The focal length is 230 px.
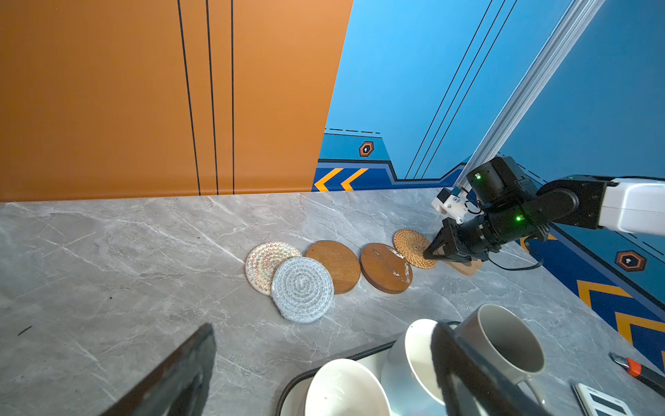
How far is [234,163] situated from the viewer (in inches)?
20.61

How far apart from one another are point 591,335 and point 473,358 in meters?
0.679

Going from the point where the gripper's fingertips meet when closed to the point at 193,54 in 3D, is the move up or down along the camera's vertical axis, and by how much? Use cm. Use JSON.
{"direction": "up", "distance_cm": 28.1}

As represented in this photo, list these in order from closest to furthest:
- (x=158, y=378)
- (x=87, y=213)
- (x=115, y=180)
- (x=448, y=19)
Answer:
1. (x=158, y=378)
2. (x=87, y=213)
3. (x=115, y=180)
4. (x=448, y=19)

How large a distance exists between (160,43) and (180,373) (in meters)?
0.454

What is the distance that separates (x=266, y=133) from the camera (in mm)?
507

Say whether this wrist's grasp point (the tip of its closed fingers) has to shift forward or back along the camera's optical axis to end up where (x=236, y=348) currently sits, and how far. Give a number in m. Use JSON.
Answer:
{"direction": "forward", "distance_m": 0.221}

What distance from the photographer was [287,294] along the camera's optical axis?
0.377m

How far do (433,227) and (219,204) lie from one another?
1.765 feet

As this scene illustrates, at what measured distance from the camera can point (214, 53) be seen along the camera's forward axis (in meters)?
0.391

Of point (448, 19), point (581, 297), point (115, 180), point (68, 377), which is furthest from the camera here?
point (581, 297)

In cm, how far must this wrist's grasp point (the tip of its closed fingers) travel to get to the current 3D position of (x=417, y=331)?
24.8

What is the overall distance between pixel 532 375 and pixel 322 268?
29.7cm

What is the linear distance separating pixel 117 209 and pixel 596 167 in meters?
1.067

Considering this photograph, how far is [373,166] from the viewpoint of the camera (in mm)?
680

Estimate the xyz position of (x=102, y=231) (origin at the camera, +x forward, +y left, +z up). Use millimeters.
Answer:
(394, 376, -43)

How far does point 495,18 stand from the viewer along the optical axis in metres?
0.529

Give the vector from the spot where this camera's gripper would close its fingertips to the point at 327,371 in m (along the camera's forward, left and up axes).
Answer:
(0.155, -0.004, -0.116)

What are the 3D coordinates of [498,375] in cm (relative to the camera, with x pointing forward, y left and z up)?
(6.5, -4.9, -4.5)

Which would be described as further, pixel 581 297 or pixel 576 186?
pixel 581 297

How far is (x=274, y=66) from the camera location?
1.421ft

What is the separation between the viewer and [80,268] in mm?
342

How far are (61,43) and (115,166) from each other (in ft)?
0.618

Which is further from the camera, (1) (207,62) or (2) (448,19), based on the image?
(2) (448,19)

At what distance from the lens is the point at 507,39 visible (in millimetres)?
572

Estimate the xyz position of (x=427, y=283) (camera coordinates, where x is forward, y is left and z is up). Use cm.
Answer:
(47.9, -21.2, -15.3)

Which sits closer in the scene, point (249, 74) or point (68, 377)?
point (68, 377)
